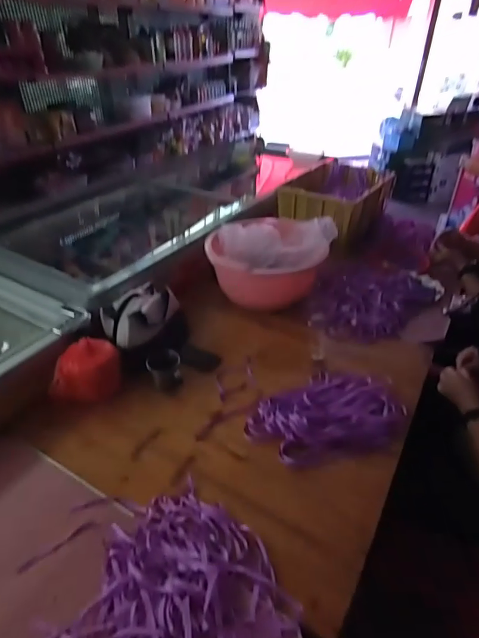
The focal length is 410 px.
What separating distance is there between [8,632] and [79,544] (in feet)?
0.49

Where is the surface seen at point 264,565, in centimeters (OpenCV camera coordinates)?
(4.4, 43.5, 72.0)

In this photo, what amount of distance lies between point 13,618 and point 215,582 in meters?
0.33

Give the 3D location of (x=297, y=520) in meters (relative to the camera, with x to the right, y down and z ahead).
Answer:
(0.111, 0.385, 0.779)

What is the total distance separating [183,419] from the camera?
98.6 cm

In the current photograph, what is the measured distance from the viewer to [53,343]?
1043 millimetres

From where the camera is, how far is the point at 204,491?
834 millimetres

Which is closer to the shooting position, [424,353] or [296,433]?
[296,433]

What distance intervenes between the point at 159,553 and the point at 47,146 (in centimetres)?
240.5

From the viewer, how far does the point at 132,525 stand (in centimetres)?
77.2

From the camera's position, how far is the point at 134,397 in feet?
3.35

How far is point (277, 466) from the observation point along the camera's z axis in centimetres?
86.2

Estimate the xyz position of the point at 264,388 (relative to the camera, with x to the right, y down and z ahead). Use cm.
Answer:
(9.8, 27.2, 158.3)

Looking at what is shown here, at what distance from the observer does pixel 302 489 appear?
813 mm

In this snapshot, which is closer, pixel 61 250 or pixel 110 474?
pixel 110 474

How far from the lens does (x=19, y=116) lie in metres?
2.24

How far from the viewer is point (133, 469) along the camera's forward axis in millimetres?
885

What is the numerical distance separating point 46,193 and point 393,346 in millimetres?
2328

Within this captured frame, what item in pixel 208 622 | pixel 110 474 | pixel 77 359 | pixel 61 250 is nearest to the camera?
pixel 208 622

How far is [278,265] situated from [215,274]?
0.21 m

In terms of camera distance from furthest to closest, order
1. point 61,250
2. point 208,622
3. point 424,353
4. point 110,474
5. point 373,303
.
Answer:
point 61,250 → point 373,303 → point 424,353 → point 110,474 → point 208,622

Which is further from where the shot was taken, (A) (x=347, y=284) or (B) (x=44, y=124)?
(B) (x=44, y=124)

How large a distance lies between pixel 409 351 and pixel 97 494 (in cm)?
91.9
